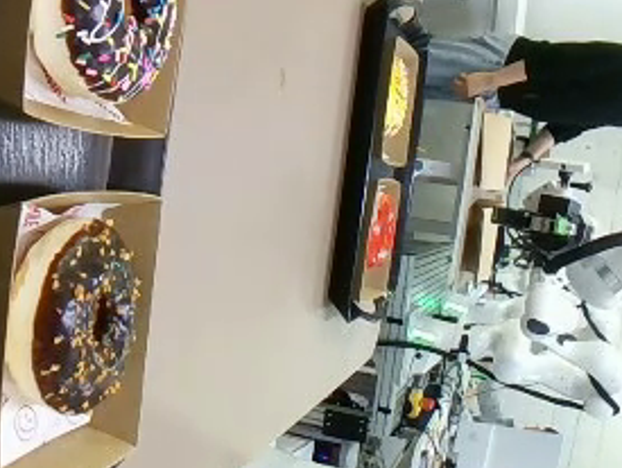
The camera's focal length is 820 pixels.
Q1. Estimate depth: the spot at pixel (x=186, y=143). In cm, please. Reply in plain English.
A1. Its depth is about 53.2 centimetres.

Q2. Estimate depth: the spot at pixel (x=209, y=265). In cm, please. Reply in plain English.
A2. Its depth is about 59.0 centimetres.

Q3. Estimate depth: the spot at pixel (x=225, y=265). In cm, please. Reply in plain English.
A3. Its depth is about 62.1 centimetres.

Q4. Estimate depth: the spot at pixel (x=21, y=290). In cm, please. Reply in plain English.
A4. Its depth is about 32.4 centimetres.

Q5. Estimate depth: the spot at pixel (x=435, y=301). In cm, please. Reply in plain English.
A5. Its depth is about 284.4 centimetres.

